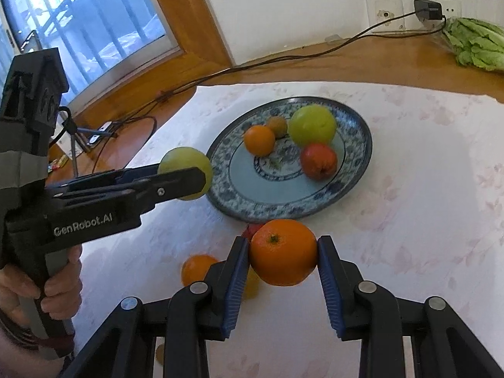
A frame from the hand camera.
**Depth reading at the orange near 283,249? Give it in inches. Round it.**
4

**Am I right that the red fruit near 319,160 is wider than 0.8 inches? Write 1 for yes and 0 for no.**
1

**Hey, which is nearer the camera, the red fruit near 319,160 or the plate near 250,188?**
red fruit

